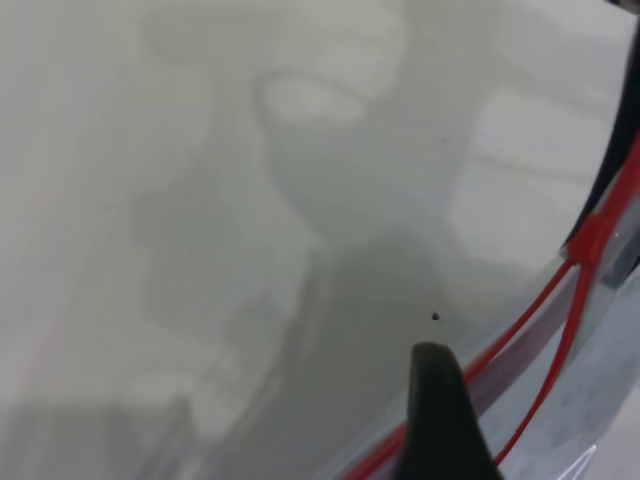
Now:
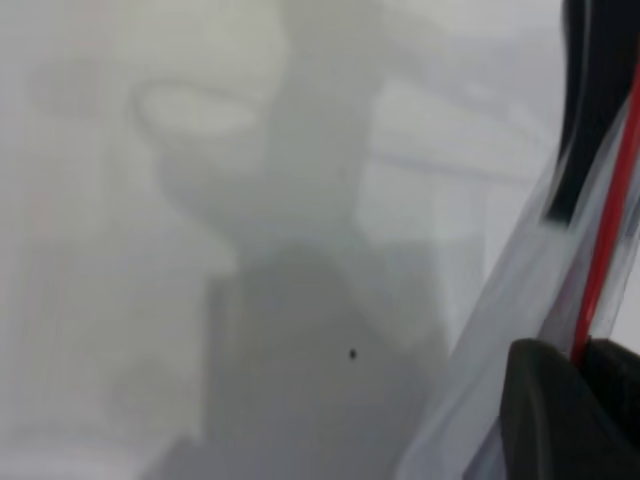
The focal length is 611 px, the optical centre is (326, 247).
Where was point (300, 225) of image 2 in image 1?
[394, 195]
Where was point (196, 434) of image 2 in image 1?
[287, 376]
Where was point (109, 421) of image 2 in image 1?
[214, 355]
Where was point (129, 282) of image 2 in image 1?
[237, 235]
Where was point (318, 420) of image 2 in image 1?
[397, 377]
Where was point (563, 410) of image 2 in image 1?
on the gripper
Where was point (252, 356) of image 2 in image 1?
[341, 312]
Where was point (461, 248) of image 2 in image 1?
[551, 229]
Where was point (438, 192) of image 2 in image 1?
[533, 172]
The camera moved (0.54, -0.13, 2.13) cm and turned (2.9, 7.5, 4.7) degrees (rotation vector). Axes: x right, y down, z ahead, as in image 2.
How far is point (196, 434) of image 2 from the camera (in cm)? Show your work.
Match in image 1: (287, 376)
Lens distortion: small
With the camera's turn undone = (287, 376) rotated by (-2.9, -7.5, -4.7) degrees = (217, 417)
Parallax in x = 217 - 196 = 21 px
Pixels from centre = 217 - 326 = -109 px
Depth = (focal length * move right - pixels from centre * move ahead) / parallax = (611 * 0.54 - (-109) * 2.13) / 21 = (329.94 - (-232.17)) / 21 = 562.11 / 21 = 26.8 cm
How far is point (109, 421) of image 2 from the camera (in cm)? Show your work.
Match in image 1: (214, 355)
Lens distortion: small
With the camera's turn undone = (214, 355) rotated by (-2.9, -7.5, -4.7) degrees = (138, 404)
Parallax in x = 138 - 109 = 29 px
Pixels from centre = 138 - 326 = -188 px
Depth = (focal length * move right - pixels from centre * move ahead) / parallax = (611 * 0.54 - (-188) * 2.13) / 29 = (329.94 - (-400.44)) / 29 = 730.38 / 29 = 25.2 cm
